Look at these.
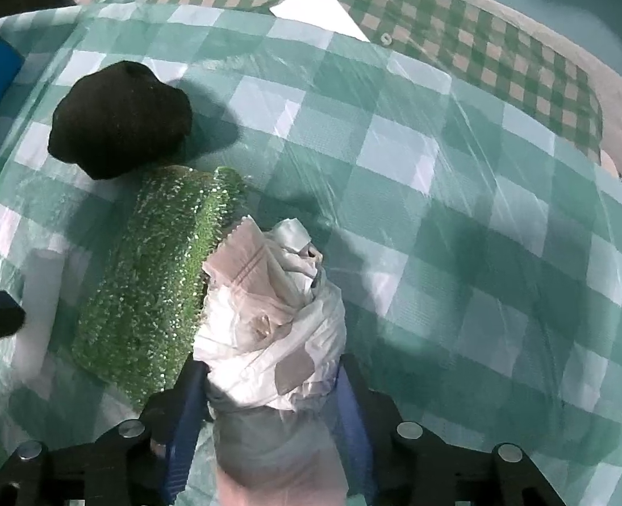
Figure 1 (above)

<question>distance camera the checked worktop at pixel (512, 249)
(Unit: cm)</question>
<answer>14.8</answer>
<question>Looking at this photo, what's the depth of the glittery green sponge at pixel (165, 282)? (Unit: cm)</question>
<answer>13.7</answer>
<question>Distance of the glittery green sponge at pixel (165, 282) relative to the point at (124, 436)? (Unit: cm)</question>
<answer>7.9</answer>
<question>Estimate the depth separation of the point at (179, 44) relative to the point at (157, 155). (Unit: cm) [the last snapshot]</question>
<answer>2.6</answer>
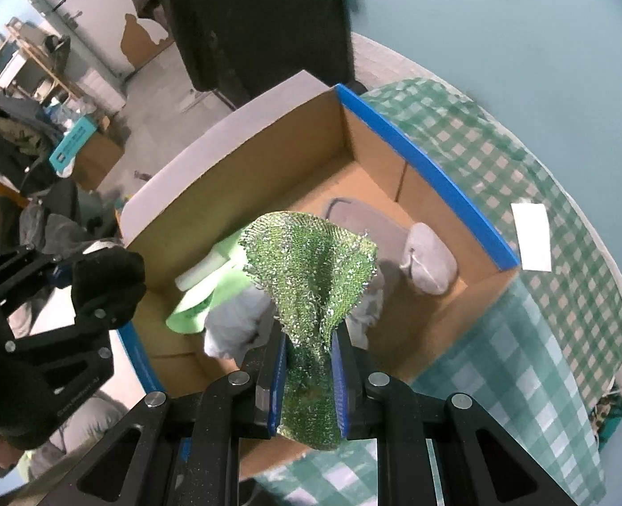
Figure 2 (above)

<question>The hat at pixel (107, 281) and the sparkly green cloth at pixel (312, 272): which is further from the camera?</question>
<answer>hat</answer>
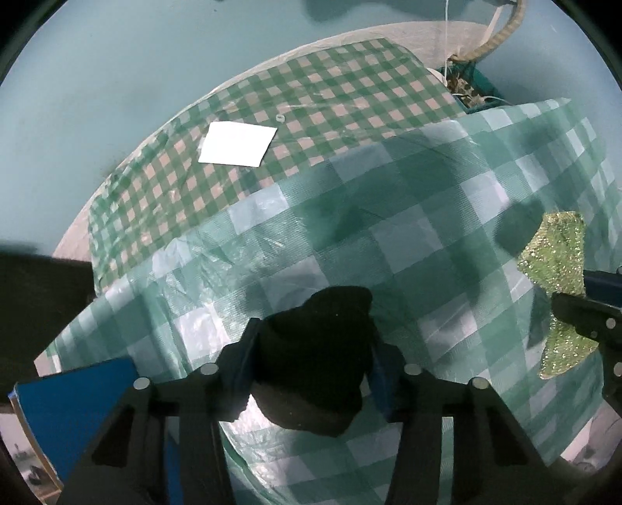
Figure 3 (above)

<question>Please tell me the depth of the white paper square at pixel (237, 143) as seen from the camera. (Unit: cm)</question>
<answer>49.5</answer>
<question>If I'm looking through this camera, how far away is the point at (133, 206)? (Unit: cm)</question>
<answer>54.8</answer>
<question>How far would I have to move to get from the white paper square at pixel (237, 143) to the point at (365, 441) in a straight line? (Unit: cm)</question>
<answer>58.4</answer>
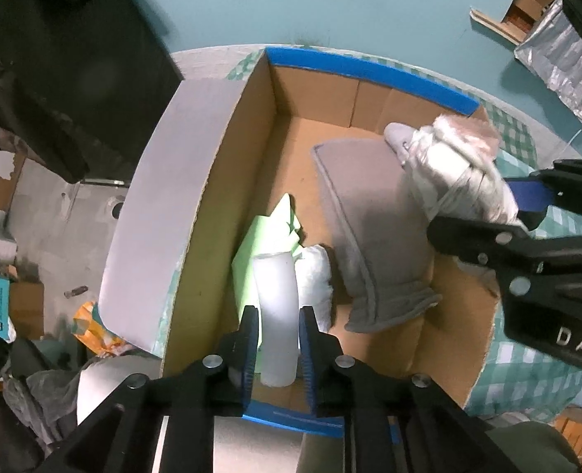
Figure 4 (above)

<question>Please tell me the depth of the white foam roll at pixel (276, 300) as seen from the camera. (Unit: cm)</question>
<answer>11.2</answer>
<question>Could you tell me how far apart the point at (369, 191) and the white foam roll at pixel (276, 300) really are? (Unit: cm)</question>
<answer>16.6</answer>
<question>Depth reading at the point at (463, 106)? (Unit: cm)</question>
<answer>18.7</answer>
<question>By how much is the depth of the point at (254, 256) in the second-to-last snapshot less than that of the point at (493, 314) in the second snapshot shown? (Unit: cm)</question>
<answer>11.5</answer>
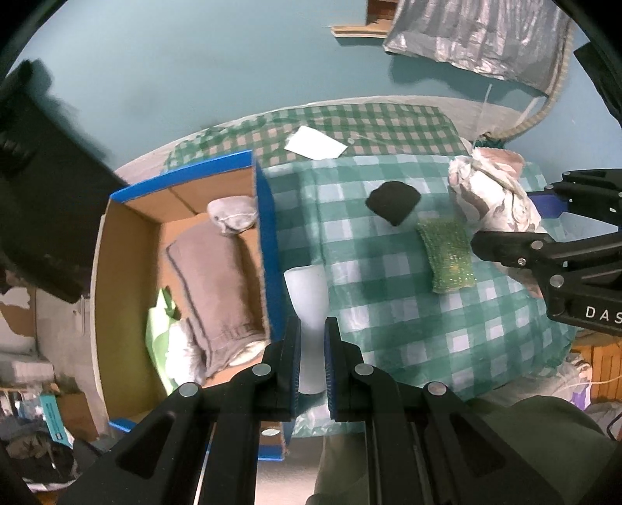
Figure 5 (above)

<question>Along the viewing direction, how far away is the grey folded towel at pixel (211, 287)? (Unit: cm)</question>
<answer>25.4</answer>
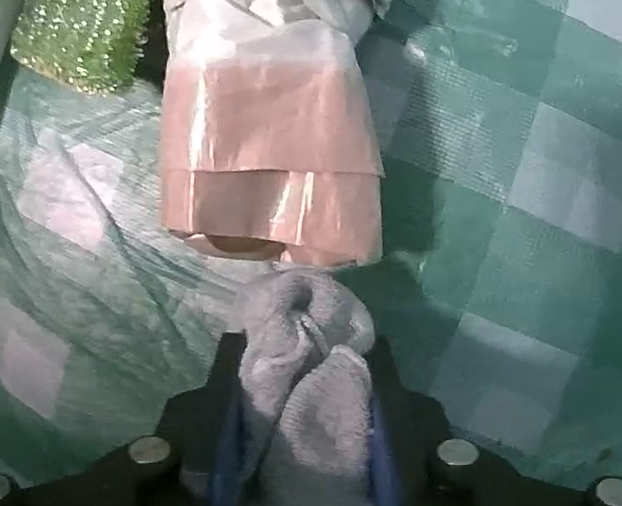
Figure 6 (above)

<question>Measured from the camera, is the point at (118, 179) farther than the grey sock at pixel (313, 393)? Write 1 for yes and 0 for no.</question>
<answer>1</answer>
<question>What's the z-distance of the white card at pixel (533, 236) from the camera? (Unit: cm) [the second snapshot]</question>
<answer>54.6</answer>
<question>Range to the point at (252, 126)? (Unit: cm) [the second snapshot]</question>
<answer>36.1</answer>
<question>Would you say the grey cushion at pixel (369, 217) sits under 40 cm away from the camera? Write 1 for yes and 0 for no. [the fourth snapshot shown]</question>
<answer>1</answer>
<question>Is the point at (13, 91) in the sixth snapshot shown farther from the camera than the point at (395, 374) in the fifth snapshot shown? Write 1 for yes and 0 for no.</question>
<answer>0</answer>
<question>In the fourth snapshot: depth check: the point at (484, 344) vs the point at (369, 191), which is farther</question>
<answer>point at (369, 191)</answer>
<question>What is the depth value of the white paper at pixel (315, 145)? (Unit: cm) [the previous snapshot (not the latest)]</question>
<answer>73.8</answer>
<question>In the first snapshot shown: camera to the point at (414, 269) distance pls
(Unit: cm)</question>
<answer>14.8</answer>
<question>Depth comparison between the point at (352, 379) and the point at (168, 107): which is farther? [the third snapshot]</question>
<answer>point at (168, 107)</answer>
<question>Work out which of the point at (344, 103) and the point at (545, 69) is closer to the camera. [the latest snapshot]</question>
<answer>point at (344, 103)</answer>
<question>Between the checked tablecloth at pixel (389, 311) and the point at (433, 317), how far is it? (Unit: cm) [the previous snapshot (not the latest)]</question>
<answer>6.3</answer>
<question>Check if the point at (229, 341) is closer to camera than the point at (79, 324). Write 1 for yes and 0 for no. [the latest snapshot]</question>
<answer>1</answer>
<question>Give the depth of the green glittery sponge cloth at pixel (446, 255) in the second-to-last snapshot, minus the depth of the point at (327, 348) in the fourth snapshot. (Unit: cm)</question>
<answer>19.3</answer>
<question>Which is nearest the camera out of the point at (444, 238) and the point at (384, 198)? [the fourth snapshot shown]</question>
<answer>point at (444, 238)</answer>
